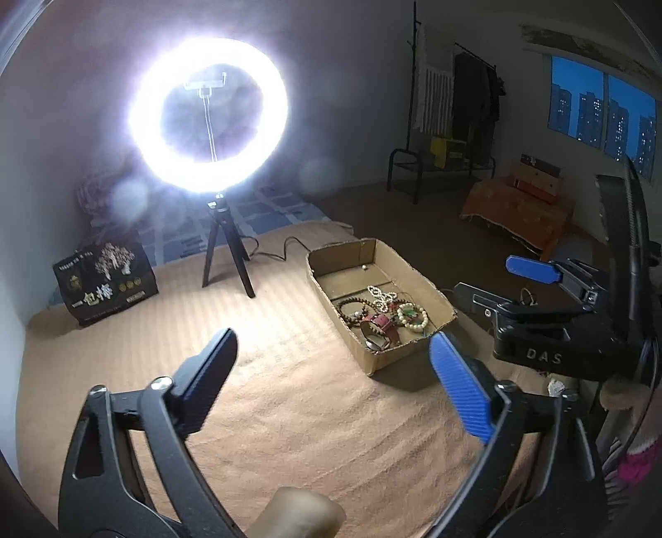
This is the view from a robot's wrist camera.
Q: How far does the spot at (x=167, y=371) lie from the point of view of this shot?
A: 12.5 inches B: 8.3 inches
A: A: 12.5 inches
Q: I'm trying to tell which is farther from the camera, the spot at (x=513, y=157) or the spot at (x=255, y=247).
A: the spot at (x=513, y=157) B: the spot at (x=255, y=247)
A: A: the spot at (x=513, y=157)
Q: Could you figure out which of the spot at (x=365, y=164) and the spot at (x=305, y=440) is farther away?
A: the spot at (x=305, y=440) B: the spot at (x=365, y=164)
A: B: the spot at (x=365, y=164)
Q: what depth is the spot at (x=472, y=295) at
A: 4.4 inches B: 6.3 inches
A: B: 6.3 inches
